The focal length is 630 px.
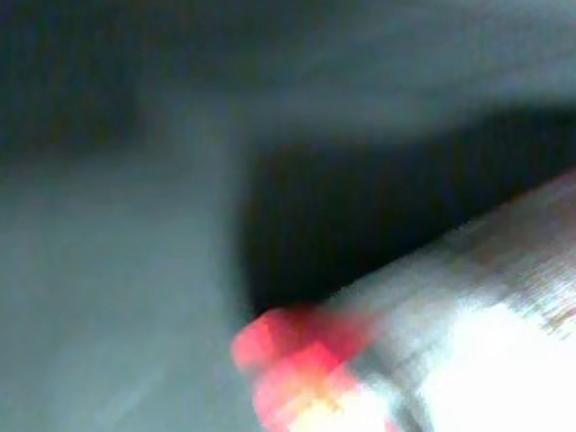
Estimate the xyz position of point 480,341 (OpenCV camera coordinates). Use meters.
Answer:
(0.035, 0.023, 0.119)

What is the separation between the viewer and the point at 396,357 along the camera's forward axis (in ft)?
0.385

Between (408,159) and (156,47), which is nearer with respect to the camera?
(156,47)

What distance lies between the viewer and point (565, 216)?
0.462 ft

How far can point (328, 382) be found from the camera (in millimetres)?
116

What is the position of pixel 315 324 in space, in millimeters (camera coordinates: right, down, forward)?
(5, 22, 127)

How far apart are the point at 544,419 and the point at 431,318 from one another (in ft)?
0.085

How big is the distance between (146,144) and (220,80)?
2.5 cm

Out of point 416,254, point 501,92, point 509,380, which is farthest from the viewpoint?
point 501,92

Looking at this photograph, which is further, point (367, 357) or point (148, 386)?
point (148, 386)

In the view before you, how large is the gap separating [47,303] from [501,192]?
134mm

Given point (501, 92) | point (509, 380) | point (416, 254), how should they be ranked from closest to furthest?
point (509, 380), point (416, 254), point (501, 92)

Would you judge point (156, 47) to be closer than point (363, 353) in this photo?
No

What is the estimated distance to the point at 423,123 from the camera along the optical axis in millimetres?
183

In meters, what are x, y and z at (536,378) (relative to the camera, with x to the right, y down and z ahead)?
(0.044, 0.030, 0.118)

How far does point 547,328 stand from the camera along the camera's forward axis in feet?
0.403

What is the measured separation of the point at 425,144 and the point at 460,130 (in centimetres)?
1.2

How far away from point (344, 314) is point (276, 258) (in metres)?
0.045

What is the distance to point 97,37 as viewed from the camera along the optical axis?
146 millimetres

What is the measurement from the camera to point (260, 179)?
0.543 ft

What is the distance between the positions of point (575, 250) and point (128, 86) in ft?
0.342

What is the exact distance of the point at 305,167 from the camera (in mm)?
170

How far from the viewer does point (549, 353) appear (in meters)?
0.120
